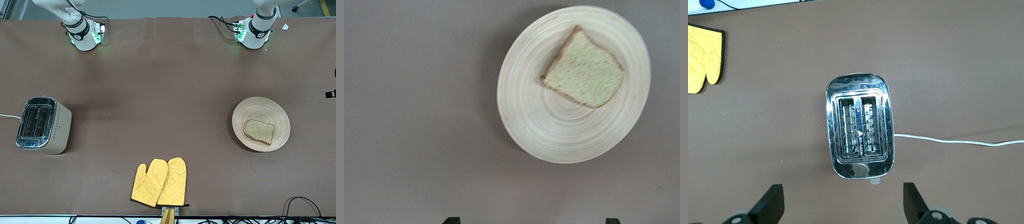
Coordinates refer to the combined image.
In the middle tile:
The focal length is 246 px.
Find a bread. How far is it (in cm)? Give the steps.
Pixel: (584, 71)
Endpoints: (569, 99), (602, 49)
Apparent span = √((602 − 569)² + (99 − 49)²) = 60 px
Physical span ≈ 10.9 cm
Depth = focal length × physical span / apparent span = 246 × 10.9 / 60 = 44.7 cm
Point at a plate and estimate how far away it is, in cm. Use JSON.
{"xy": [534, 105], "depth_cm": 48.2}
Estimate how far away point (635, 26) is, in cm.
48.2
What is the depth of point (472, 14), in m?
0.404
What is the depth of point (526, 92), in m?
0.464
